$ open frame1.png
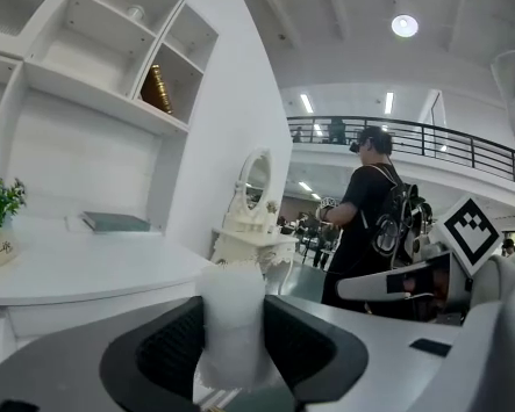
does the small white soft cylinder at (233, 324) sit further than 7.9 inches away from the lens No
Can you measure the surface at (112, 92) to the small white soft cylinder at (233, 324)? approx 29.2 inches
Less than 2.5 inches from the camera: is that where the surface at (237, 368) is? No
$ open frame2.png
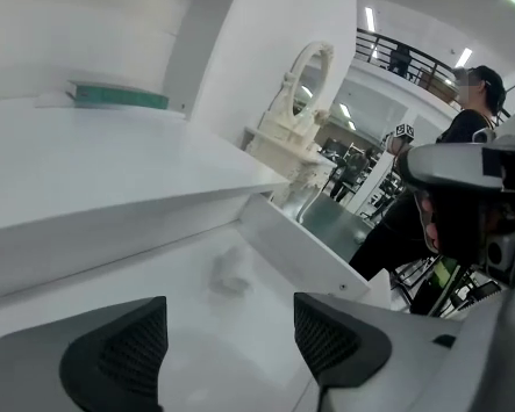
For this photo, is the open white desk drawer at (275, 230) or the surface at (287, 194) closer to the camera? the open white desk drawer at (275, 230)
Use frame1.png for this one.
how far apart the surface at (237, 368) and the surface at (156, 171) 37.7 inches
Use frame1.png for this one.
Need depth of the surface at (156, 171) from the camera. Close to 32.8 inches.
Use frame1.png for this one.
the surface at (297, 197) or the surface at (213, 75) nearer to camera The surface at (213, 75) is closest.
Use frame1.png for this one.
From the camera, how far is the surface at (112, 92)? 16.5 inches.
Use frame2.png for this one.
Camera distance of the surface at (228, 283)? Roughly 9.8 inches.
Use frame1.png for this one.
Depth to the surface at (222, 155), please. It's roughly 51.7 inches from the lens.
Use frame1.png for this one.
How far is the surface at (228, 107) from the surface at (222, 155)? About 14.9 inches, straight-line.
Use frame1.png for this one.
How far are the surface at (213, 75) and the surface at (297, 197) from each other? Straight line: 181.6 inches.
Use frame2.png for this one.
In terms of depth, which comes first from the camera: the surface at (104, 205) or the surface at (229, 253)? Should be the surface at (104, 205).
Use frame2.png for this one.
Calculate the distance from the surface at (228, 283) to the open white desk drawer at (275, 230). Estimated: 5.7 inches.
